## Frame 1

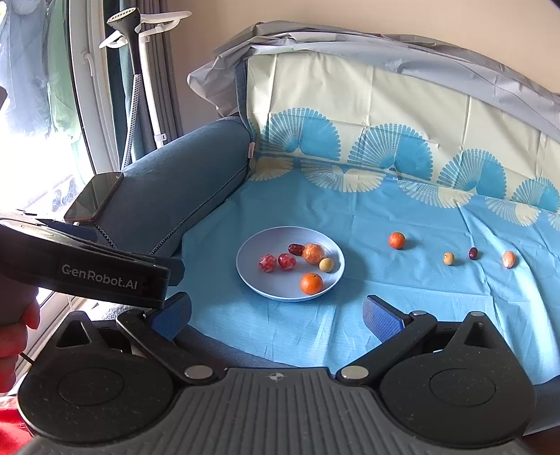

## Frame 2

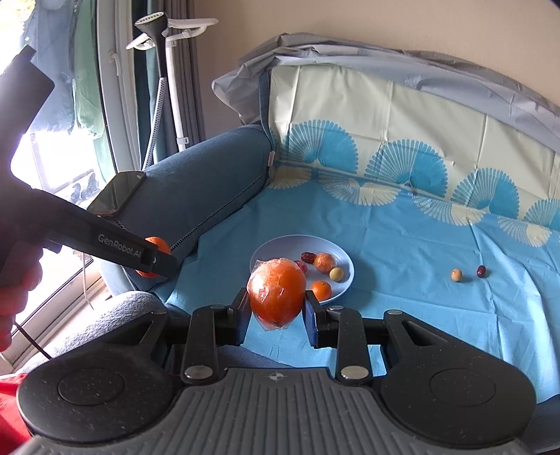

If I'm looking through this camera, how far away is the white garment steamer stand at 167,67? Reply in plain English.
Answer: Roughly 777 millimetres.
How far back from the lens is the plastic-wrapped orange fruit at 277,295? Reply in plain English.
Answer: It's 126 millimetres away.
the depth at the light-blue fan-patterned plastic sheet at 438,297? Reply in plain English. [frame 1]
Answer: Looks like 407 millimetres.
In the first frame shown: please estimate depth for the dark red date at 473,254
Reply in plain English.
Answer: 474 millimetres from the camera.
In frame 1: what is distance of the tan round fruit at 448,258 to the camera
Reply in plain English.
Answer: 465 millimetres, roughly.
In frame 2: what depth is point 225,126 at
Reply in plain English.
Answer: Somewhere near 1172 millimetres.
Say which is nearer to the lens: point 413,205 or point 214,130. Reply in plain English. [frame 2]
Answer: That's point 413,205.
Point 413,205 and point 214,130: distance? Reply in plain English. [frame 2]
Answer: ~954 millimetres
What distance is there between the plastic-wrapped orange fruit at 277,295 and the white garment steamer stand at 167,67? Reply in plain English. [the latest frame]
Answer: approx 987 millimetres
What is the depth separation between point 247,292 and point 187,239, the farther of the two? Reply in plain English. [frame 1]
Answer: It's 105 millimetres deeper.
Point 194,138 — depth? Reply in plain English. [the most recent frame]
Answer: Depth: 1174 millimetres.
